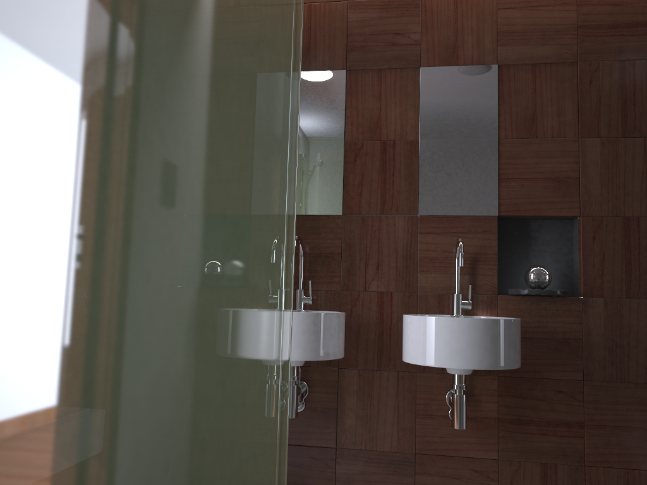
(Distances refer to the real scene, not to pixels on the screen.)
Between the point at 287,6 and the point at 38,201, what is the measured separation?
0.61m

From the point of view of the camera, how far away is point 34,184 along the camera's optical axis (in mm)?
269

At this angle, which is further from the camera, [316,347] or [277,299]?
[316,347]

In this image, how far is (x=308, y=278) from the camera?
7.73ft

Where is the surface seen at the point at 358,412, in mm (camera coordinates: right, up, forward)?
(142, -686, 2267)

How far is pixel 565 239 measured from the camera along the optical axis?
7.63ft

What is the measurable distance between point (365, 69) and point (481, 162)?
25.2 inches

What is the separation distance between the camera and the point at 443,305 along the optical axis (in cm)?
226

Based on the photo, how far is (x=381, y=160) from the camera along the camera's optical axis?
2363 mm

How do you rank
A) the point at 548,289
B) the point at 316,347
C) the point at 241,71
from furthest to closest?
the point at 548,289, the point at 316,347, the point at 241,71

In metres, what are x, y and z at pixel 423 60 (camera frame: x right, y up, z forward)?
(0.43, 0.77, 2.38)

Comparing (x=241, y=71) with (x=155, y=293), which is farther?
(x=241, y=71)

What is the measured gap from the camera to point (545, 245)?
2335mm

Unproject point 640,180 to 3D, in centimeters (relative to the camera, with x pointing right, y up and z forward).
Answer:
(124, 24, 219)

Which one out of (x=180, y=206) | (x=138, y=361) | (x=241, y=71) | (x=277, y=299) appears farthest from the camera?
(x=277, y=299)

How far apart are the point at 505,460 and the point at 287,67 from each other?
190 cm

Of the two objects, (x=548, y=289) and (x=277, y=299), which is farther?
(x=548, y=289)

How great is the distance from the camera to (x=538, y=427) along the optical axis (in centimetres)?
216

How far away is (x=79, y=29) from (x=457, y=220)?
210 centimetres

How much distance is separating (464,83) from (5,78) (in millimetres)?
2291

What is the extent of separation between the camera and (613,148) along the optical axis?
7.29 ft

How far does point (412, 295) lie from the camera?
2.28 metres

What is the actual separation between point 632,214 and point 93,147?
2.30 metres
